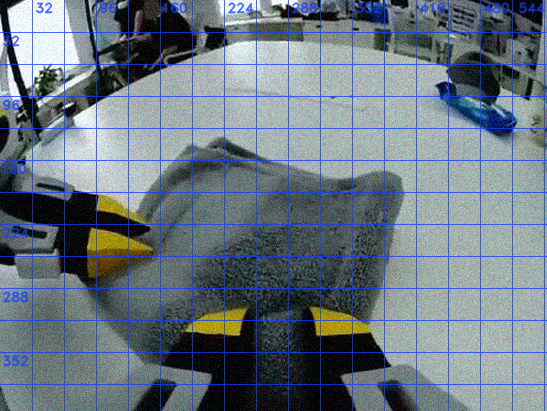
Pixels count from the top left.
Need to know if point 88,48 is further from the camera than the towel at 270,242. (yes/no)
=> Yes.
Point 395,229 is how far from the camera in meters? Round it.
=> 0.18 m.
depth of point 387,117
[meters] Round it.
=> 0.32 m.
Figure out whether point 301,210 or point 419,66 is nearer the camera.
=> Point 301,210.
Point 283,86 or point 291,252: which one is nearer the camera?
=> Point 291,252.
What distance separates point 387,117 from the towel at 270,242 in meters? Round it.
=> 0.28 m.
